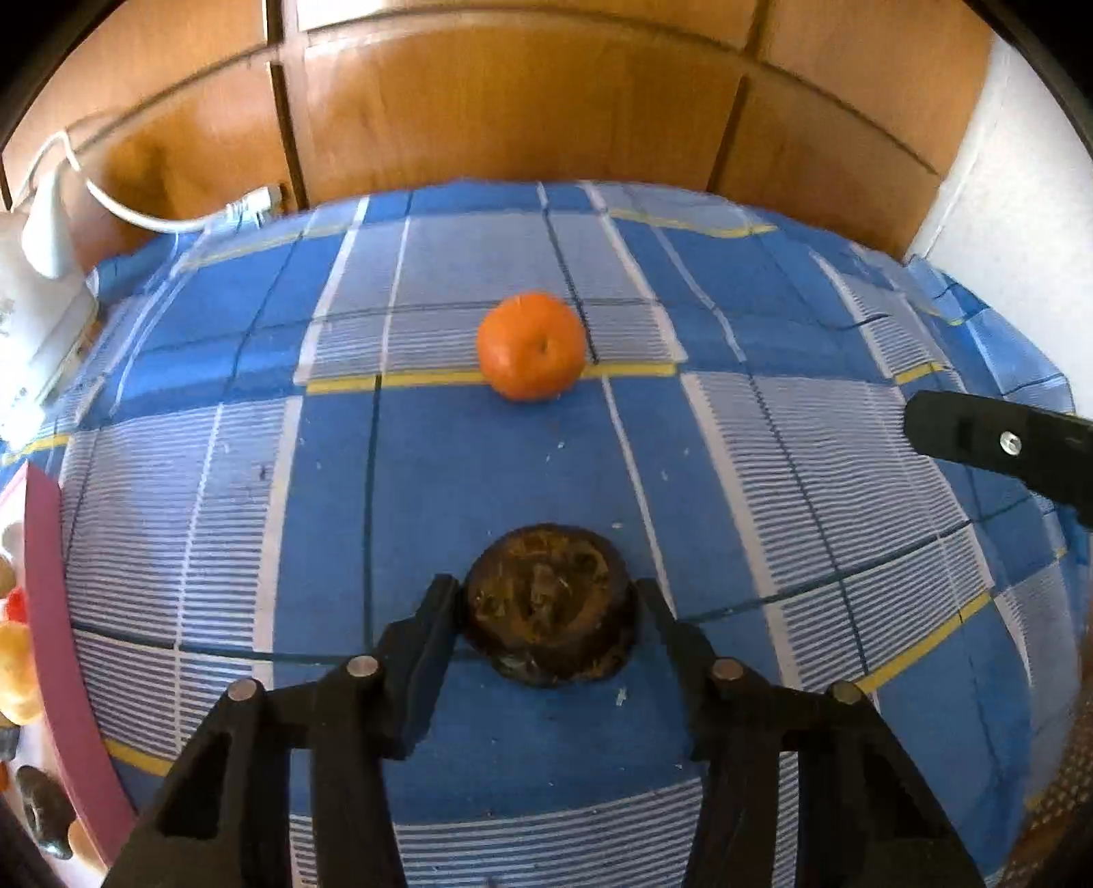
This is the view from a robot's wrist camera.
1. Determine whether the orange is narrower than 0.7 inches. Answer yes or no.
No
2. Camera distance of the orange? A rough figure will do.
6 inches
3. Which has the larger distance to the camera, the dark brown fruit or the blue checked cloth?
The blue checked cloth
